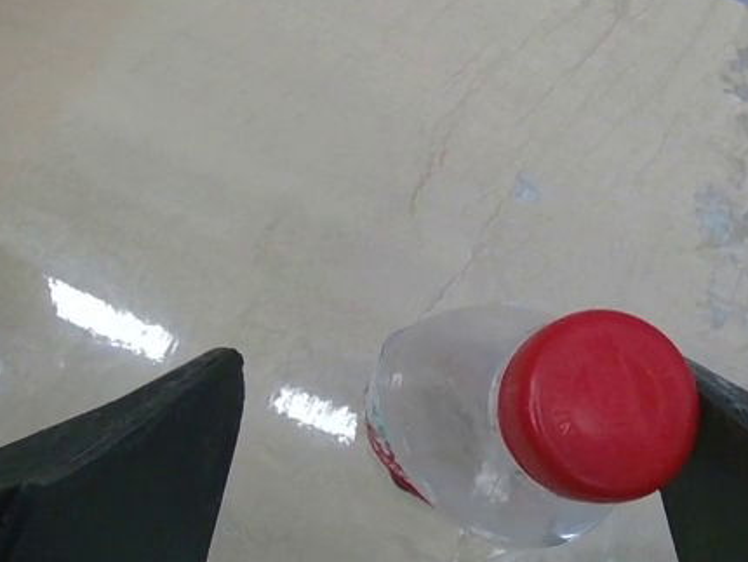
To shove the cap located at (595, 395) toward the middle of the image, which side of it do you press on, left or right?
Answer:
Right.
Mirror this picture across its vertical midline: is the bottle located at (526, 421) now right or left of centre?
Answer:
Left.
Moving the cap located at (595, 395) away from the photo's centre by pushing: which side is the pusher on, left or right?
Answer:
Left.
